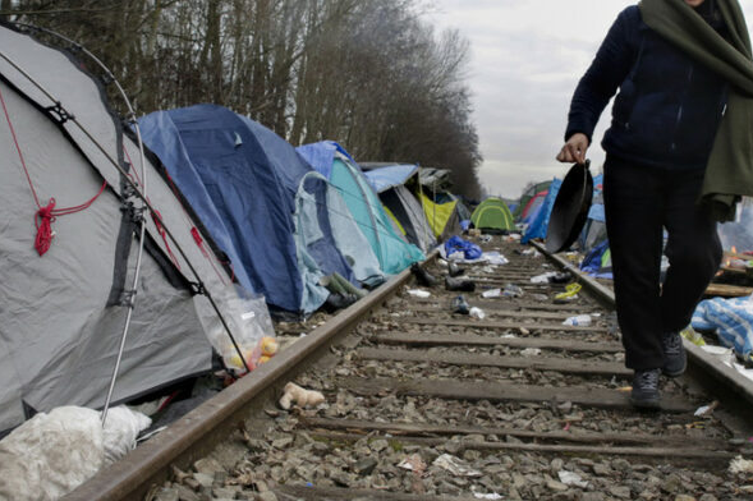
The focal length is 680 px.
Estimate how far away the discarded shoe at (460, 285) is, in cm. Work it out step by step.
Edge pixels: (444, 284), (476, 285)
Actual size parallel to the image plane ~ 40.3 cm
Size in the image = sqrt((476 - 444)**2 + (285 - 284)**2) = 32 px
Distance from the camera = focal length * actual size / size in the image = 680 * 40.3 / 32 = 856.4 cm
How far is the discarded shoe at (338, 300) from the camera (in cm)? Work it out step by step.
Edge pixels: (327, 297), (353, 303)
Actual size parallel to the image plane ~ 25.6 cm
Size in the image = sqrt((353 - 327)**2 + (303 - 297)**2) = 27 px
Distance from the camera = focal length * actual size / size in the image = 680 * 25.6 / 27 = 644.7 cm
